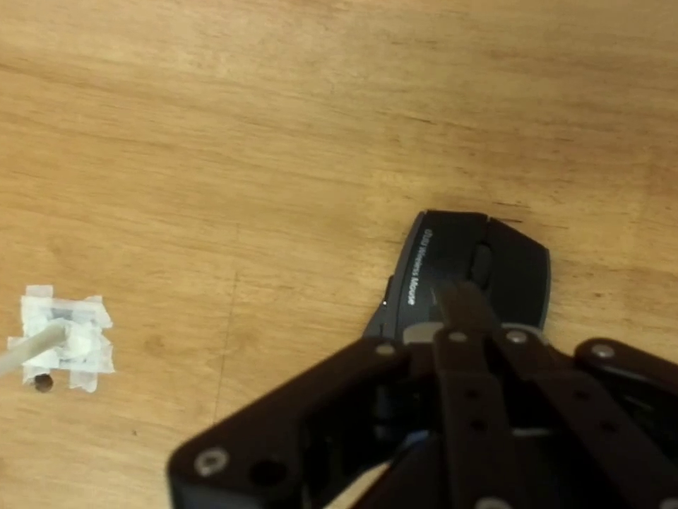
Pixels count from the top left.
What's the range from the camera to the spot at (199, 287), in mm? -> 227 mm
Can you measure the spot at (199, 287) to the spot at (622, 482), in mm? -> 186 mm
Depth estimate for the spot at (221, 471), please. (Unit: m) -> 0.085 m
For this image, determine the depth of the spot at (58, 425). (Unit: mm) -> 241 mm
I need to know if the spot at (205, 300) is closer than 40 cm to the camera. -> yep
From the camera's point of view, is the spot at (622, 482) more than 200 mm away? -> nope
